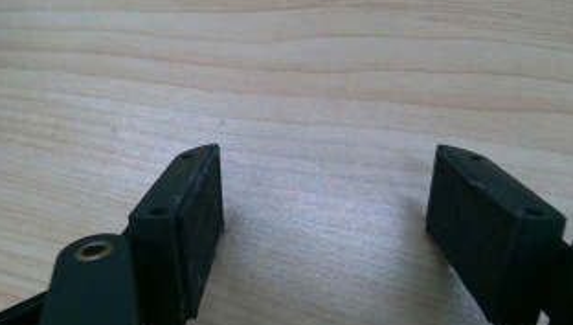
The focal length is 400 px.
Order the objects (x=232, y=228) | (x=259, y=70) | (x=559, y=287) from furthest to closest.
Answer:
(x=259, y=70) > (x=232, y=228) > (x=559, y=287)

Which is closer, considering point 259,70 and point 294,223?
point 294,223

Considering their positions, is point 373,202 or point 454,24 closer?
point 373,202

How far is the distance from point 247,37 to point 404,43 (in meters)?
0.056

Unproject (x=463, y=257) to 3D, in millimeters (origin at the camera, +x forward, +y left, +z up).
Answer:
(79, -35, -19)

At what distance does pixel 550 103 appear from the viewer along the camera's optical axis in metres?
0.128

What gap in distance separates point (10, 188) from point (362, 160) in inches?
4.01

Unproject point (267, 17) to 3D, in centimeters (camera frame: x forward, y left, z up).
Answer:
(14.7, 0.7, 5.4)

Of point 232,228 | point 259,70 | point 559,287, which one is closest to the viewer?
point 559,287

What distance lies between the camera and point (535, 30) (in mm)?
144

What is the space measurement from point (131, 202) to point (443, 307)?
0.087m

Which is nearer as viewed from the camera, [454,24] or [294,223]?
[294,223]

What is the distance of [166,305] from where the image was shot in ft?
0.227

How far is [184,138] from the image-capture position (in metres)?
0.122

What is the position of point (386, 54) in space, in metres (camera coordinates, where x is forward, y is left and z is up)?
(0.138, -0.035, 0.038)

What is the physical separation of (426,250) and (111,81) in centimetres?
11.2

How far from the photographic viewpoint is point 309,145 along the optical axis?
121 millimetres

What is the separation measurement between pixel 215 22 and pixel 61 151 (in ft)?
0.225

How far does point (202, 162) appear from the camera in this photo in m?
0.084

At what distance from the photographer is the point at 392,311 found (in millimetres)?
98

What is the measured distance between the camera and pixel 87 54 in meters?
0.139

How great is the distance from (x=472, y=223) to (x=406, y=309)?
0.111 feet

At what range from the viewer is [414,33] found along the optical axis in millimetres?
143
